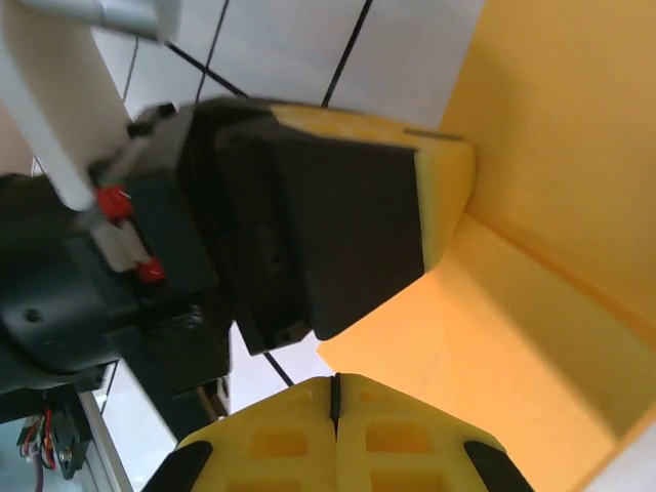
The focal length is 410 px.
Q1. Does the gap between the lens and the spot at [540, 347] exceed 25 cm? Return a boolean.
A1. False

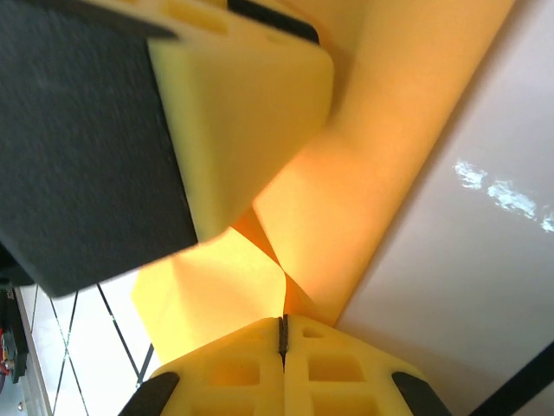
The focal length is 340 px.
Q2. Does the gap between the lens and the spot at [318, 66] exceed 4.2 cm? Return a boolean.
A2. True

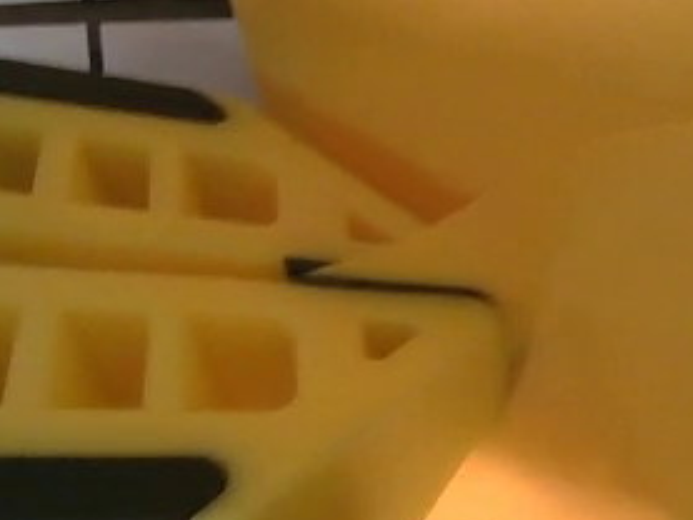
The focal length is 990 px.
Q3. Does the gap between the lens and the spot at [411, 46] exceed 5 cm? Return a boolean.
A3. True

